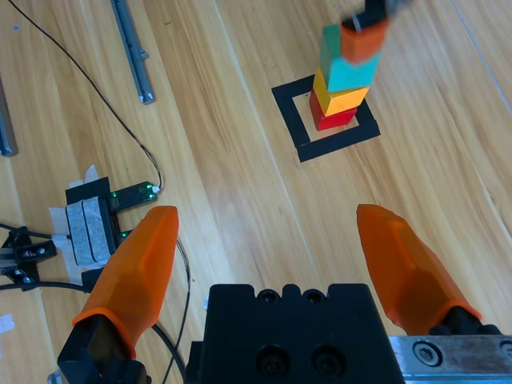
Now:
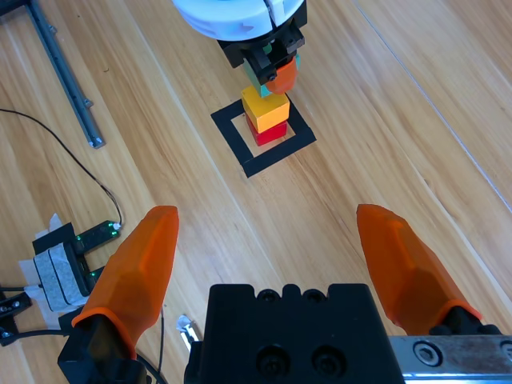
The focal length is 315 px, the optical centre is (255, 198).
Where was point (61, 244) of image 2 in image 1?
[95, 198]
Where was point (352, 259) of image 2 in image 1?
hidden
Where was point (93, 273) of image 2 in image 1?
[124, 233]
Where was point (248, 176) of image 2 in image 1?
[301, 160]
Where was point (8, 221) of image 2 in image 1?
[44, 164]
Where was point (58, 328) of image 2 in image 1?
[80, 283]
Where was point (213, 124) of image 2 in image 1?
[272, 99]
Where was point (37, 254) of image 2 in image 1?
[69, 203]
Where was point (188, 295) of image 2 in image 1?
[219, 274]
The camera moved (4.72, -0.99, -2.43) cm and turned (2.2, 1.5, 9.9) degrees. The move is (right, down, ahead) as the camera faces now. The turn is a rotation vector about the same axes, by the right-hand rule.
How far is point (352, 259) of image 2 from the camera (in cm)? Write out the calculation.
Match in image 1: hidden, so can't triangulate
Depth ≈ 37.8 cm
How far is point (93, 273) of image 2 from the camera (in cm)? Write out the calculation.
Match in image 1: (124, 233)
Lens distortion: small
With the camera's turn undone = (124, 233) rotated by (-2.2, -1.5, -9.9) degrees = (123, 269)
Parallax in x = 123 - 93 = 30 px
Pixels from centre = 123 - 255 = -132 px
Depth = (focal length · move right - pixels from centre · move ahead) / parallax = (315 · 4.72 - (-132) · (-2.43)) / 30 = (1486.8 - 320.76) / 30 = 1166.04 / 30 = 38.9 cm
